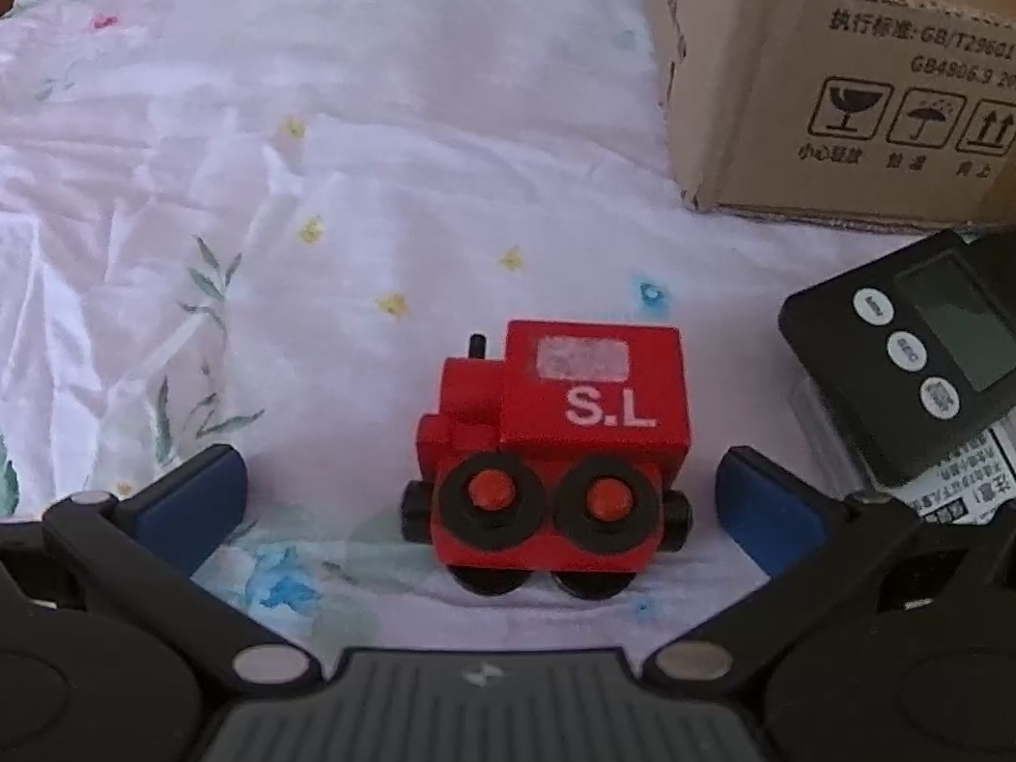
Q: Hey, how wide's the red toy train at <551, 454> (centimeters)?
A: About 4.9 cm.
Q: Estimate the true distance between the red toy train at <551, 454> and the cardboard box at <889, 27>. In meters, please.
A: About 0.123 m.
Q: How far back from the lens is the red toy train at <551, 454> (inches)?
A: About 4.9 in.
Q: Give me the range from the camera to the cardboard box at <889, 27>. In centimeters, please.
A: About 14.1 cm.
